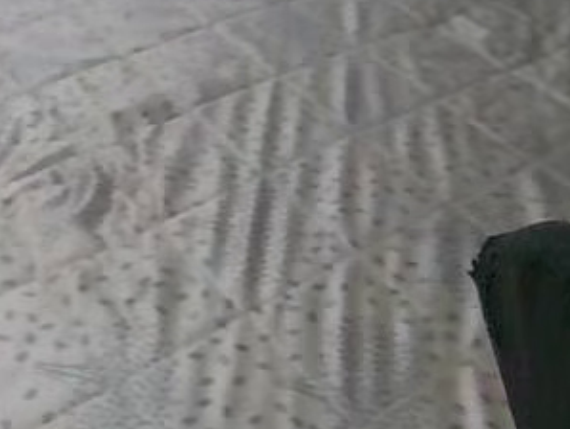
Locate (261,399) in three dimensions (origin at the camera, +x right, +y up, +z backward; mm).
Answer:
(-15, -107, -454)

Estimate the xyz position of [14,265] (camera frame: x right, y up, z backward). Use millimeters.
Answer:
(-179, -34, -496)

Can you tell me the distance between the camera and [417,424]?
0.459 meters

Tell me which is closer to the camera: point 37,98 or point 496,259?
point 496,259

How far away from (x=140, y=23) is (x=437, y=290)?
14.57 inches

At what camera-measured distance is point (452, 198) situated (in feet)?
1.965

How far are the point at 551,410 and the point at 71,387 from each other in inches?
15.26

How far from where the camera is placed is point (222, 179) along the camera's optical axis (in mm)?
580

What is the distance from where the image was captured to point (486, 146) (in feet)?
2.123

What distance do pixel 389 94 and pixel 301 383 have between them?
304 millimetres

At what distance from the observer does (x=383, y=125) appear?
2.131 feet

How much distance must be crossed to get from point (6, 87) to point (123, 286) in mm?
235

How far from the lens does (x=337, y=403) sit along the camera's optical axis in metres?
0.460

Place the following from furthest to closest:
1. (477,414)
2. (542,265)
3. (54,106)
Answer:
(54,106), (477,414), (542,265)

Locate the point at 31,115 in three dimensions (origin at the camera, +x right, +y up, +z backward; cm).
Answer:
(-20.3, 7.9, -60.1)

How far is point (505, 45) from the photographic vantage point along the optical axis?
76.0 cm

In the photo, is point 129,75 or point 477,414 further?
point 129,75

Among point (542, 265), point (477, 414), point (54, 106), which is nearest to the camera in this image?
point (542, 265)

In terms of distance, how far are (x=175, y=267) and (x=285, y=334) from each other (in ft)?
0.284

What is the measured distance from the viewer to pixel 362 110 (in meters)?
0.660

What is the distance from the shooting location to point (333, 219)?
56.5cm

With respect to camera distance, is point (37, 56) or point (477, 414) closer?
point (477, 414)

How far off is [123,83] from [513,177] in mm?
319
